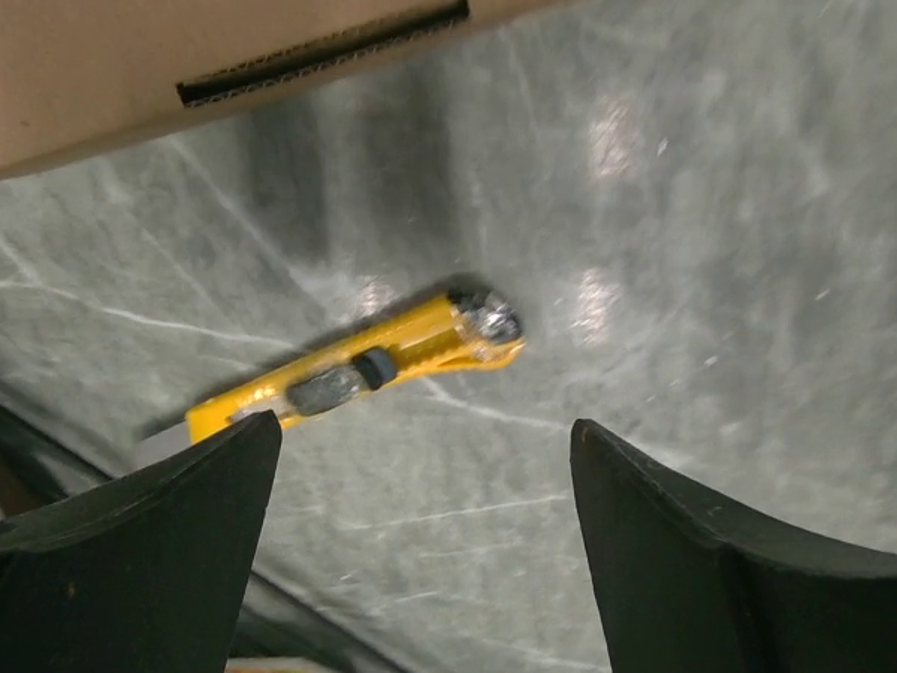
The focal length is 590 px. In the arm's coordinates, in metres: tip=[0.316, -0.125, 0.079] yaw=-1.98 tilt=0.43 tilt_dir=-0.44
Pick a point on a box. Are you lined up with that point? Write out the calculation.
Box: at (75, 78)
Where the gripper would land: (428, 341)
Offset right in the picture ≈ -0.068 m
Offset up in the picture ≈ 0.081 m
Picture right, in the arm's axes = (cos(yaw), sin(yaw)) = (cos(-1.98), sin(-1.98)) = (-0.398, -0.917)
Picture up, in the arm's axes = (-sin(yaw), cos(yaw)) = (0.917, -0.398)
Move = offset right × picture right + offset up × picture up = -0.068 × (-0.398, -0.917) + 0.081 × (0.917, -0.398) = (0.101, 0.030) m
Target = tip + move = (0.316, -0.125) + (0.101, 0.030) = (0.417, -0.095) m
Length of the move = √(0.101² + 0.030²) = 0.105 m
Lined up (within 0.02 m)? 0.105 ≥ 0.02, so no
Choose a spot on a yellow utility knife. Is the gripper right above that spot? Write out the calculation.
Yellow utility knife: at (467, 329)
Where the gripper would land: (428, 341)
Offset right in the picture ≈ 0.014 m
Offset up in the picture ≈ 0.004 m
Picture right, in the arm's axes = (cos(yaw), sin(yaw)) = (cos(-1.98), sin(-1.98)) = (-0.398, -0.917)
Picture up, in the arm's axes = (-sin(yaw), cos(yaw)) = (0.917, -0.398)
Move = offset right × picture right + offset up × picture up = 0.014 × (-0.398, -0.917) + 0.004 × (0.917, -0.398) = (-0.002, -0.014) m
Target = tip + move = (0.316, -0.125) + (-0.002, -0.014) = (0.314, -0.139) m
Length of the move = √((-0.002)² + (-0.014)²) = 0.014 m
Lined up (within 0.02 m)? 0.014 < 0.02, so yes
